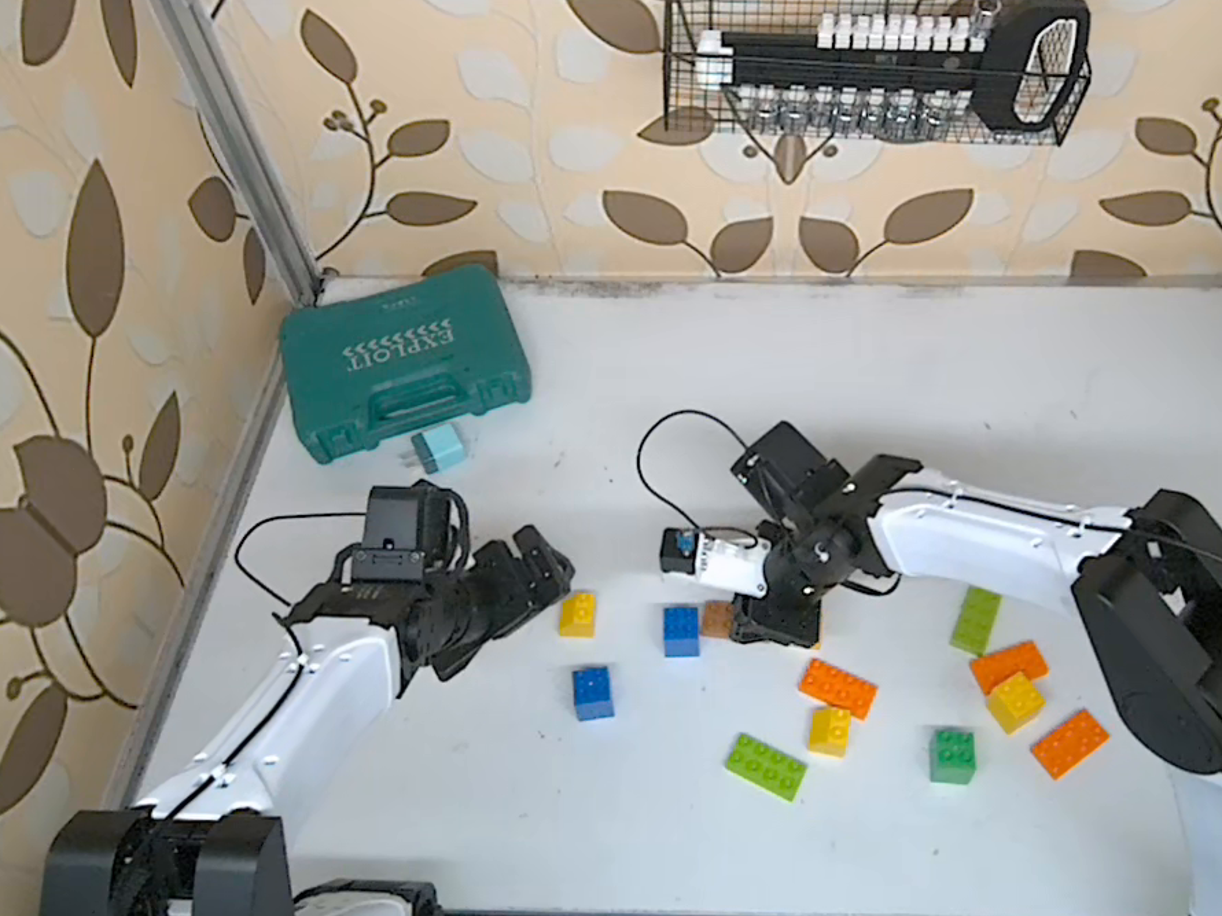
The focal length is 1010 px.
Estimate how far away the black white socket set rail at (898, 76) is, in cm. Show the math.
Edge pixels: (894, 13), (902, 138)
Real span ≈ 11.0 cm
Span in the image = sqrt((902 - 894)^2 + (138 - 13)^2) = 125 px
Depth = focal length * real span / span in the image = 1010 * 11.0 / 125 = 88.9 cm
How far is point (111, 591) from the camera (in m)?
0.888
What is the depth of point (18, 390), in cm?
78.8
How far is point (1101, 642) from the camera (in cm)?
53.7
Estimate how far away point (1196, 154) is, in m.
1.127
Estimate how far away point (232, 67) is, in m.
1.043
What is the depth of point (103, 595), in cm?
88.2
